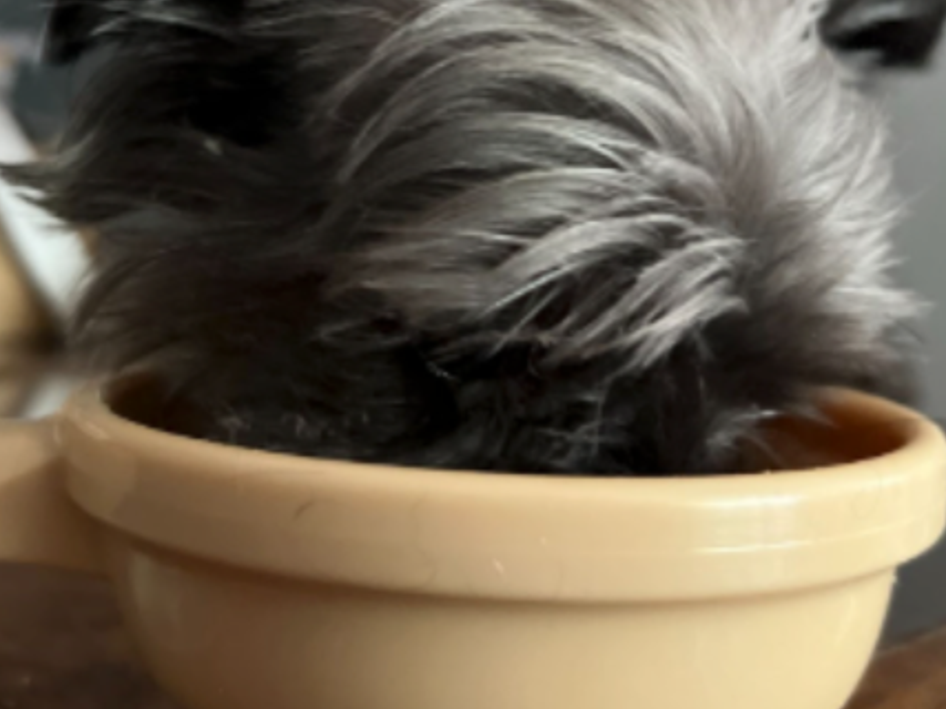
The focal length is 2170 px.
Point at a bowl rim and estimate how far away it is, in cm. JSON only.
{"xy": [510, 515], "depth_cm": 30.0}
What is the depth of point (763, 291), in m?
0.37
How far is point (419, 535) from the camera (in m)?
0.30
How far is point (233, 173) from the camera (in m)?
0.42
